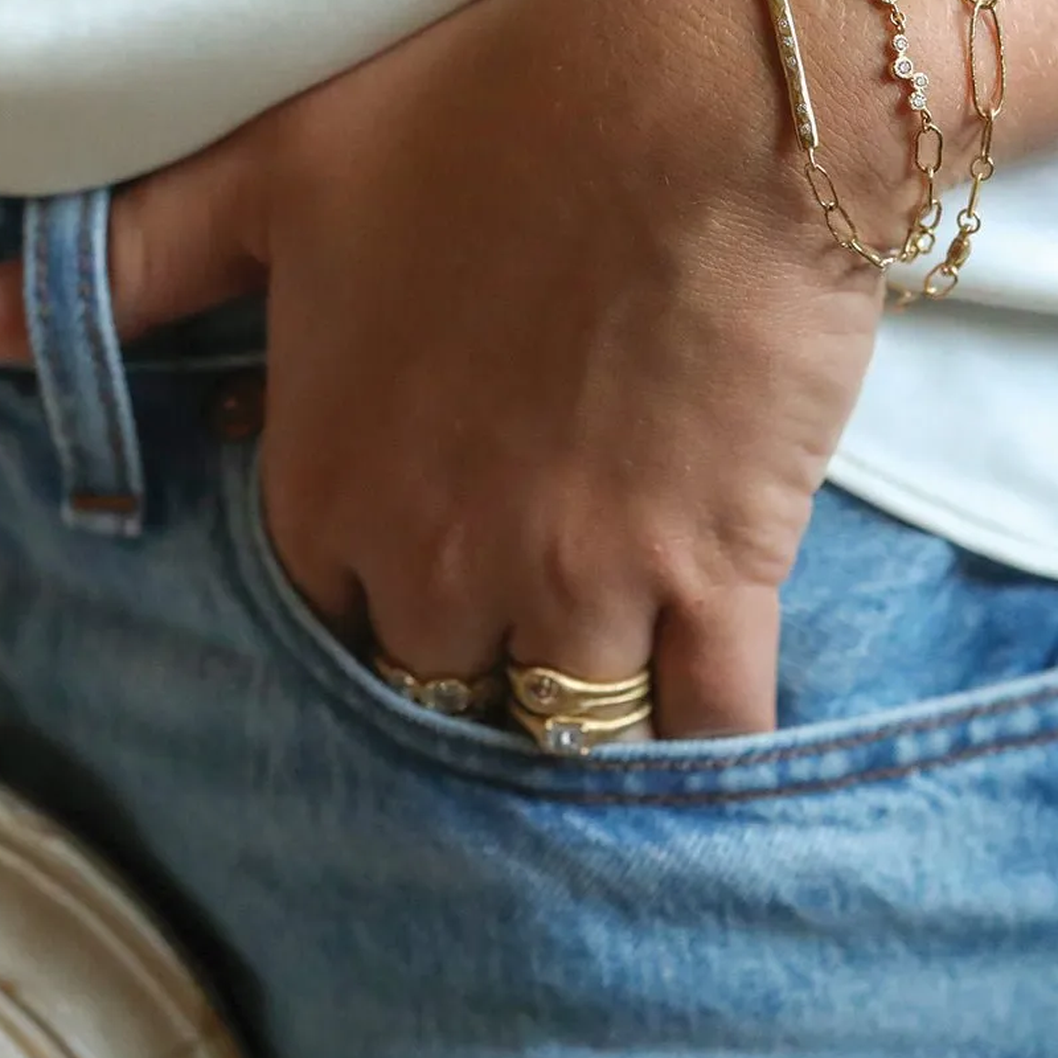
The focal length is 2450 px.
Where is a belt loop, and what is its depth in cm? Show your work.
Pixel: (83, 361)
Edge pixels: (58, 199), (109, 534)
Size in pixels = sqrt((109 - 58)**2 + (534 - 199)**2) = 339 px
Physical size ~ 4.7 cm
Depth = focal length * physical size / size in pixels = 2450 * 4.7 / 339 = 34.0 cm
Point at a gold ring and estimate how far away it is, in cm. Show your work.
Pixel: (578, 728)
Edge pixels: (523, 728), (652, 714)
Size in pixels = sqrt((652 - 523)**2 + (728 - 714)**2) = 130 px
Physical size ~ 1.8 cm
Depth = focal length * physical size / size in pixels = 2450 * 1.8 / 130 = 33.9 cm
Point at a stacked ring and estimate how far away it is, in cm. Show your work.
Pixel: (577, 708)
Edge pixels: (509, 704), (652, 710)
Size in pixels = sqrt((652 - 509)**2 + (710 - 704)**2) = 143 px
Physical size ~ 1.9 cm
Depth = focal length * physical size / size in pixels = 2450 * 1.9 / 143 = 32.6 cm
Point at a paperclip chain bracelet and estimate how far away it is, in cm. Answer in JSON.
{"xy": [971, 1], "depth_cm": 30.3}
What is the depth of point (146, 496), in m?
0.357
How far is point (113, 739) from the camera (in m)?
0.370
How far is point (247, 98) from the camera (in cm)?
33.3
